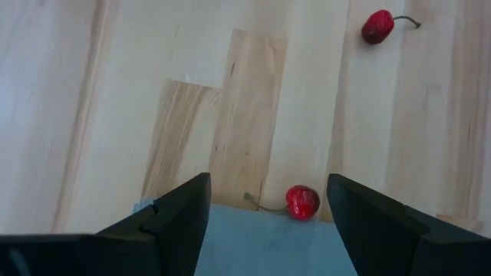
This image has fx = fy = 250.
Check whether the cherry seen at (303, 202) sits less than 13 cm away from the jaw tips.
Yes.
